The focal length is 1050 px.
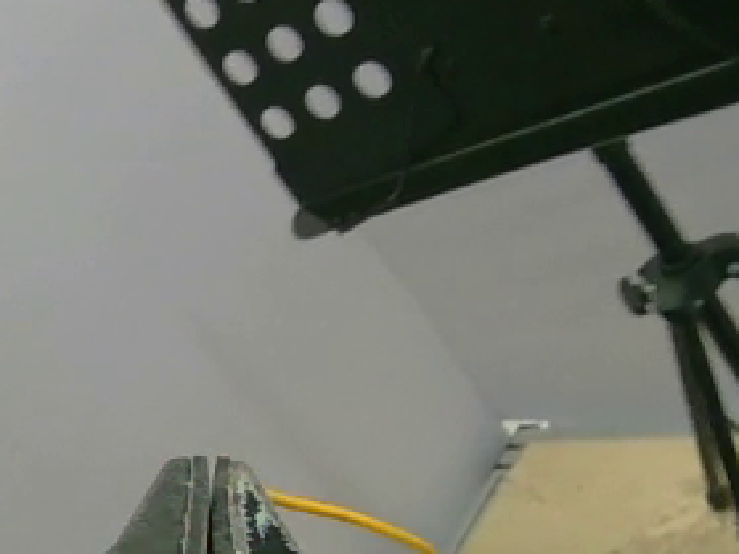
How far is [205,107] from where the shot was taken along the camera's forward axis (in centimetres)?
100.3

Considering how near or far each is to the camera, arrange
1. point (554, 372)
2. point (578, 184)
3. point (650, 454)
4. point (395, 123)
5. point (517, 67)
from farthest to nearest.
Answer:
1. point (554, 372)
2. point (650, 454)
3. point (578, 184)
4. point (395, 123)
5. point (517, 67)

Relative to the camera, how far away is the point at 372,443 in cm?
108.1

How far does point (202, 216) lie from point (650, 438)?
18.90 inches

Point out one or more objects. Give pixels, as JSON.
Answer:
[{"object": "yellow-orange cable", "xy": [369, 523]}]

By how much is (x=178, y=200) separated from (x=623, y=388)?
0.473 meters

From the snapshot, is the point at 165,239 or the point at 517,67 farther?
the point at 165,239

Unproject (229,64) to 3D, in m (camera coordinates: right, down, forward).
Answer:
(-0.092, -0.136, 0.679)

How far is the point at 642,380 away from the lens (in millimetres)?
1044

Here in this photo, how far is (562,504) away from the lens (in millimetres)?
1029

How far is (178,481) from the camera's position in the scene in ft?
0.417

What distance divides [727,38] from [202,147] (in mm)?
582

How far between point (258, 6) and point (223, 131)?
1.257ft

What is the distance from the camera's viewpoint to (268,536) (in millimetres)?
109

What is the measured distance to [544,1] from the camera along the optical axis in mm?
545

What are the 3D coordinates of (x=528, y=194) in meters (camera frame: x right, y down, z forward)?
(0.139, -0.072, 0.975)

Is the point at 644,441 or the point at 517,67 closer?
the point at 517,67

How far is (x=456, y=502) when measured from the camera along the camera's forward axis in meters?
1.149
